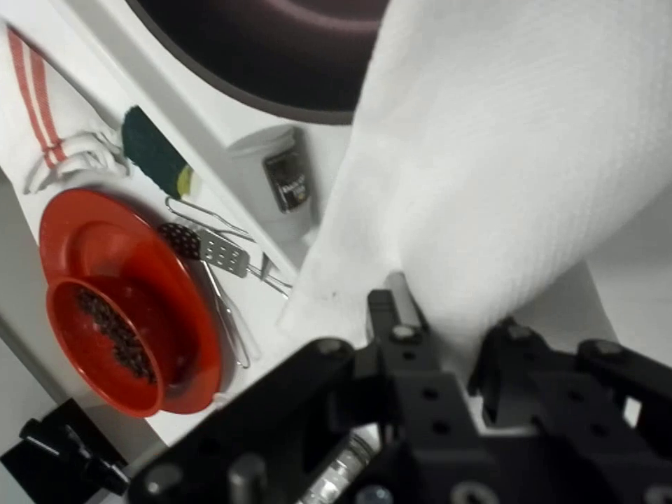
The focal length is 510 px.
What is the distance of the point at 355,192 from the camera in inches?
6.55

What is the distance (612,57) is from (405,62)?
0.173ft

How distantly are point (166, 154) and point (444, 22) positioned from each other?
0.303m

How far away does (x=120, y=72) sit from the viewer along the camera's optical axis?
1.214 ft

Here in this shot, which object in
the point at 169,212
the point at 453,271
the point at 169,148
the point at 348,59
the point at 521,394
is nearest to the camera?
the point at 521,394

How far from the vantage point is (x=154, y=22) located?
0.924ft

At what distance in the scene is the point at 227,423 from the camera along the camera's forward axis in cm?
9.5

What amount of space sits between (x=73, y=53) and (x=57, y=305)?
0.873ft

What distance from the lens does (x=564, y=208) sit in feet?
0.398

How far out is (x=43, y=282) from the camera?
143.4 centimetres

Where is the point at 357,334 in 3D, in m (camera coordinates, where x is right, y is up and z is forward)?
(0.007, -0.028, 0.175)

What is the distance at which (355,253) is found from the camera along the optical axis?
17.1cm

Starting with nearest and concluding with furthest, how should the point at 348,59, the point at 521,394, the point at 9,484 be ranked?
the point at 521,394, the point at 348,59, the point at 9,484

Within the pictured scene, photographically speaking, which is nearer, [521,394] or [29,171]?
[521,394]

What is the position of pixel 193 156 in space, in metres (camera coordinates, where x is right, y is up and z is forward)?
(-0.101, 0.068, 0.364)

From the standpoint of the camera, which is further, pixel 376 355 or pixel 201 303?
pixel 201 303

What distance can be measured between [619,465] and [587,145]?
0.231ft

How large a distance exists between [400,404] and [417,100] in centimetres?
9.0

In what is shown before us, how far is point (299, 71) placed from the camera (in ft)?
0.954

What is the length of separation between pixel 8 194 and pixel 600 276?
1.636 metres

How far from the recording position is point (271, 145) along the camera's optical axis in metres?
0.309

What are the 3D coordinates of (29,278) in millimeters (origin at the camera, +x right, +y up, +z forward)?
(-850, -75, 1417)
